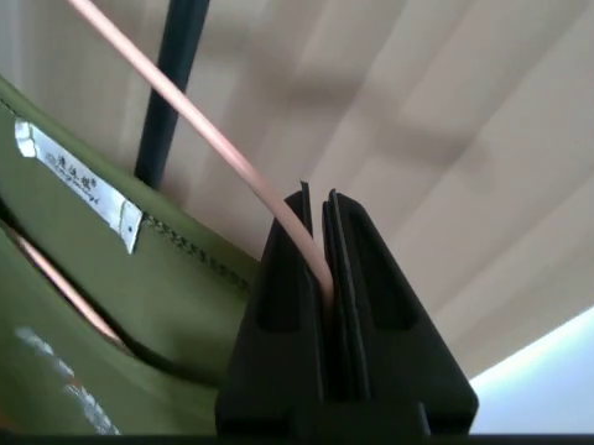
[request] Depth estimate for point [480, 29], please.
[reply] Approximately 43.0 cm
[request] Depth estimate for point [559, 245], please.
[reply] Approximately 62.5 cm
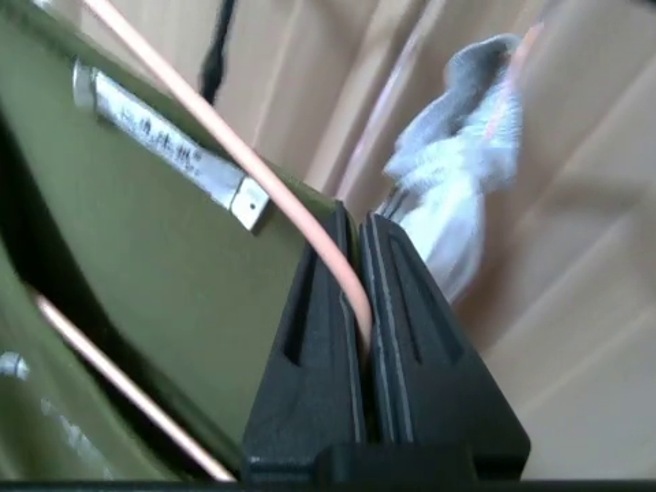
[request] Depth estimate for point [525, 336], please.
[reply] Approximately 67.5 cm
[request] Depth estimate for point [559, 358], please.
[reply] Approximately 64.5 cm
